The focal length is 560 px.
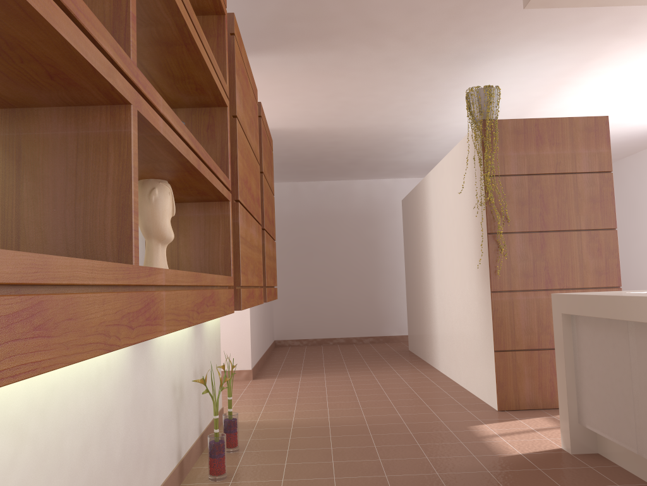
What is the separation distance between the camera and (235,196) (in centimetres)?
222

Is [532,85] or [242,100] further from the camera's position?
[532,85]

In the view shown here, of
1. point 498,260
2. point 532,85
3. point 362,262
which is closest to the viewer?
point 498,260

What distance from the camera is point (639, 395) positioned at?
7.41 ft

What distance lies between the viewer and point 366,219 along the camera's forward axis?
861 cm

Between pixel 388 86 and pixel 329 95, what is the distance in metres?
0.51

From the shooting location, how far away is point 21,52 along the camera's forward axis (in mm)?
714

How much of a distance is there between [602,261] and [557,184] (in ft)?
2.00

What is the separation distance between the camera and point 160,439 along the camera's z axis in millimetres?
2307

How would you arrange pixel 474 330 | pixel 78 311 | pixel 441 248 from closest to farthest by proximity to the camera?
pixel 78 311 < pixel 474 330 < pixel 441 248

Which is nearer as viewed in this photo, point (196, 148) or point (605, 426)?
point (196, 148)

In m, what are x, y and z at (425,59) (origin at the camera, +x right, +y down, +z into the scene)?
(0.74, -1.33, 4.09)

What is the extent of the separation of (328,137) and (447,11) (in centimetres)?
285

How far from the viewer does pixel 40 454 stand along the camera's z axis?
4.33 feet

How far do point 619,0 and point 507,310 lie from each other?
1.96 m

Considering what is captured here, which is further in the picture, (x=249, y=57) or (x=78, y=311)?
(x=249, y=57)

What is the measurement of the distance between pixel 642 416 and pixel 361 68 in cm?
298

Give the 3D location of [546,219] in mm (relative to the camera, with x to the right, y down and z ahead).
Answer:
(1540, -164, 3874)

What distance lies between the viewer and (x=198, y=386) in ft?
10.0

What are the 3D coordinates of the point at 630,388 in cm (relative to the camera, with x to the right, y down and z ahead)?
(127, 60, 232)

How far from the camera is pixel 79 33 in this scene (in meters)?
0.72

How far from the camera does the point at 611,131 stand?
6.33m

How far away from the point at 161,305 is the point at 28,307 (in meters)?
0.49
